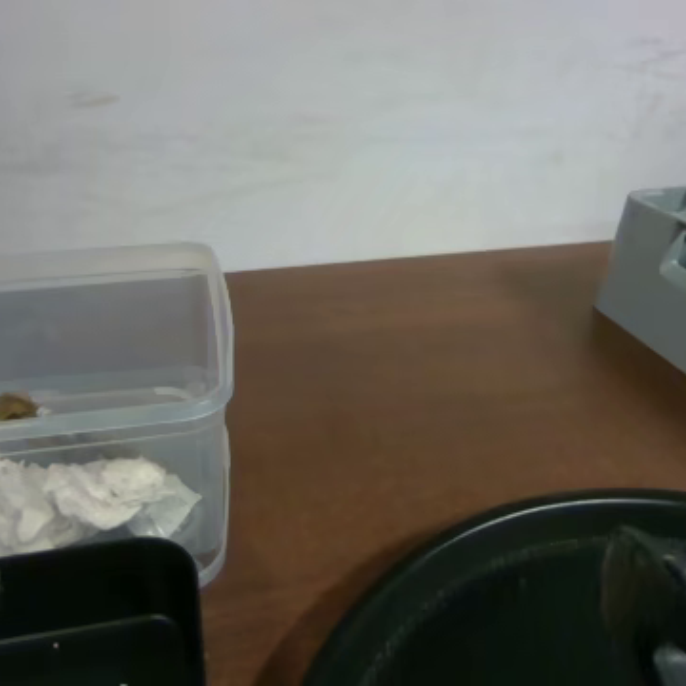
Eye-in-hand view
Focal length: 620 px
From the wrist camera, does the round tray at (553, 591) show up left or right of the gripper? right
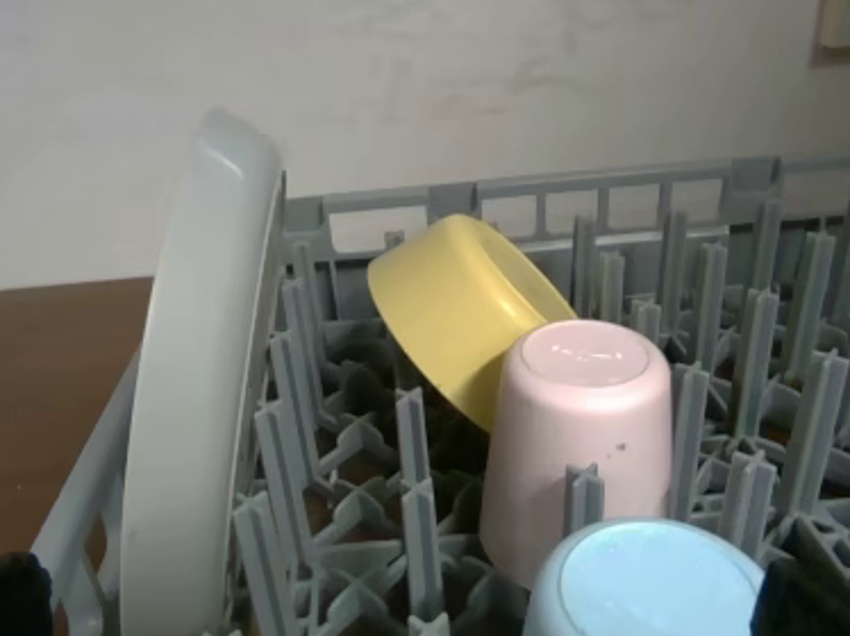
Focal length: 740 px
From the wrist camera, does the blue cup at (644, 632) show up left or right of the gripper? right
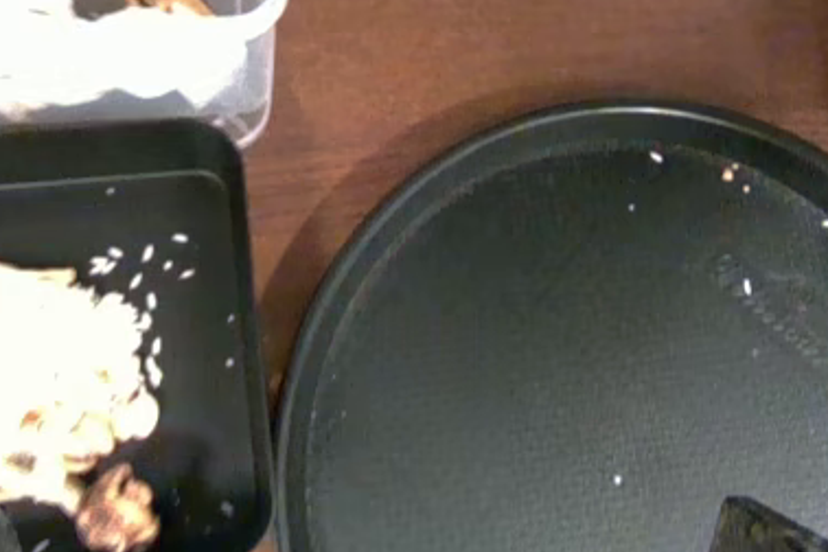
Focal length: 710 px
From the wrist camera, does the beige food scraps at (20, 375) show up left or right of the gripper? left
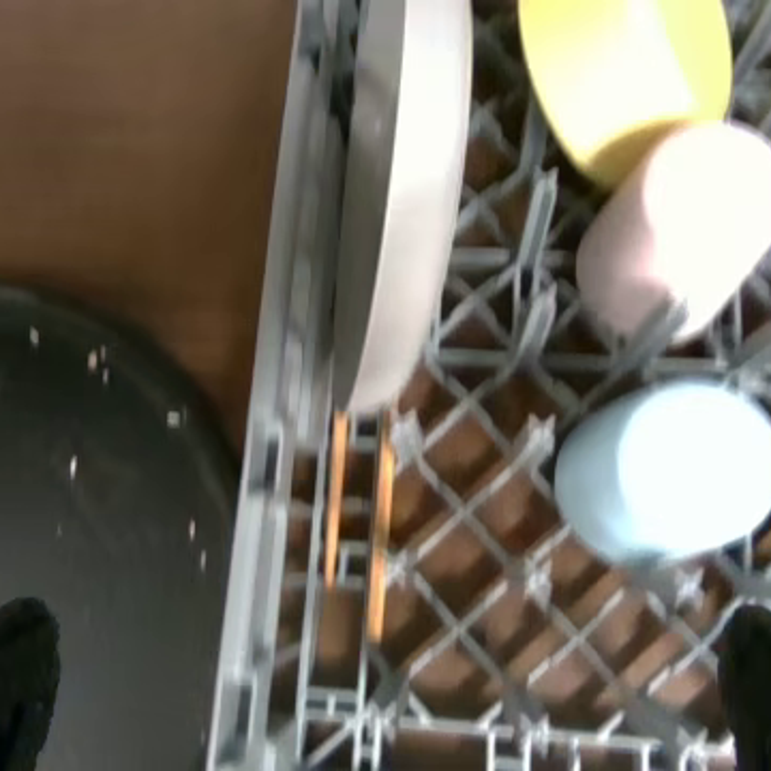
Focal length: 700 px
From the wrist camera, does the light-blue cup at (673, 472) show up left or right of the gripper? right
